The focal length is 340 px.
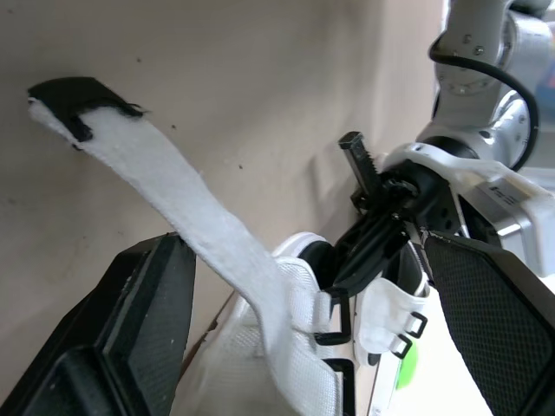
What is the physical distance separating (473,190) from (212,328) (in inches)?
5.84

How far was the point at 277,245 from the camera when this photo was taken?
20.7 centimetres

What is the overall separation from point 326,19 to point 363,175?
0.10m

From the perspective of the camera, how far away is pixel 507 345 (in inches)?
2.64

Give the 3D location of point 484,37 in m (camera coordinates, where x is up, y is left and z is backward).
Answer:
(0.108, -0.129, -0.211)

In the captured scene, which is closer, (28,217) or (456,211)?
(28,217)

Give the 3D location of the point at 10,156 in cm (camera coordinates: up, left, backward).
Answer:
(1.3, 6.5, -8.0)

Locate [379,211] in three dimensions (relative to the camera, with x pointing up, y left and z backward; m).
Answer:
(-0.001, -0.065, -0.221)

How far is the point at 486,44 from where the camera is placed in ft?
0.69

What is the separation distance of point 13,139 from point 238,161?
0.299 ft

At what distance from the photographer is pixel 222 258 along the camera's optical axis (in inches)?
3.35

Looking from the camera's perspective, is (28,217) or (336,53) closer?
(28,217)

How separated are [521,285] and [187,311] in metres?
0.07

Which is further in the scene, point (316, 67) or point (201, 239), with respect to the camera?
point (316, 67)

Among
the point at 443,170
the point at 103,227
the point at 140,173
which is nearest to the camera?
the point at 140,173

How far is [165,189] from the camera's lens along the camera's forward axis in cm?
8.0

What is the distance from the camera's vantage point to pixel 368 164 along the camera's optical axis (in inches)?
8.50

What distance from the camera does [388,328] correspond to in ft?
1.19

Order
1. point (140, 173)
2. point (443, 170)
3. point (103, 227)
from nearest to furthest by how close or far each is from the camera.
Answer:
1. point (140, 173)
2. point (103, 227)
3. point (443, 170)

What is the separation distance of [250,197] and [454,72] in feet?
0.56

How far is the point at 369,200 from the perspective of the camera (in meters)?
0.23

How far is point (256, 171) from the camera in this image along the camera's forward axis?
0.17 m

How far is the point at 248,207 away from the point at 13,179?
105 millimetres
